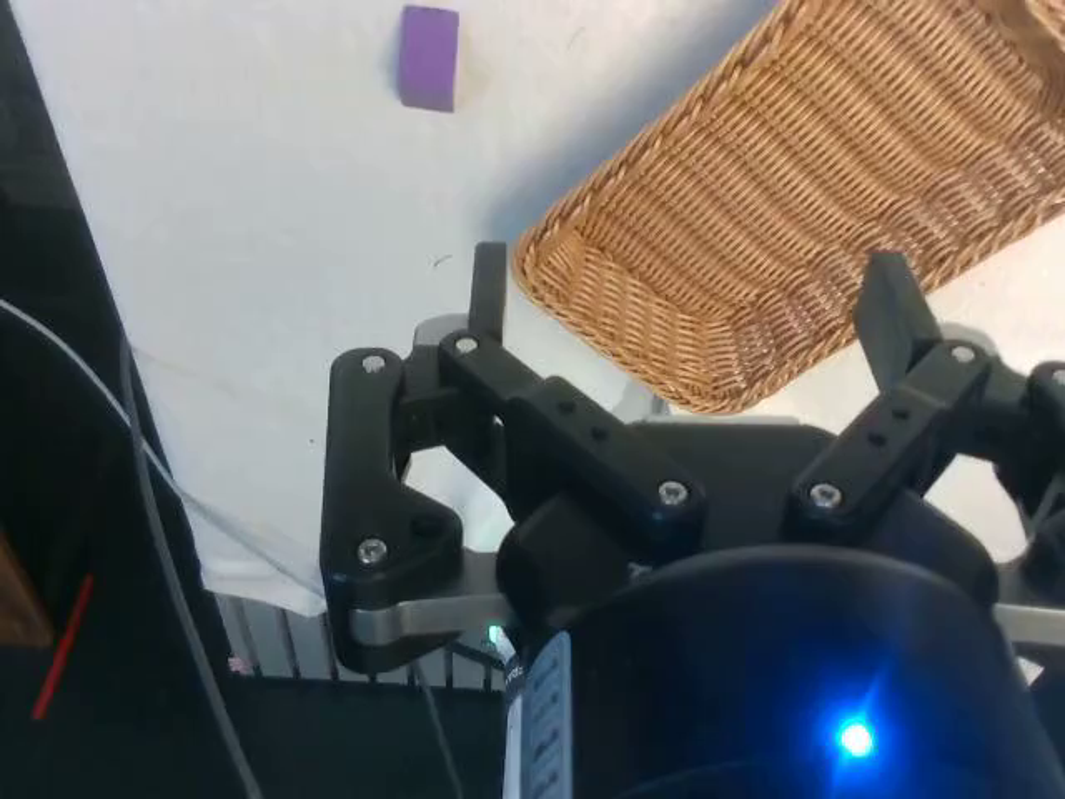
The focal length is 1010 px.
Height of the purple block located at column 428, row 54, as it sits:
28 millimeters
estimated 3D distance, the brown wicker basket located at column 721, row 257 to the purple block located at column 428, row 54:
216 millimeters
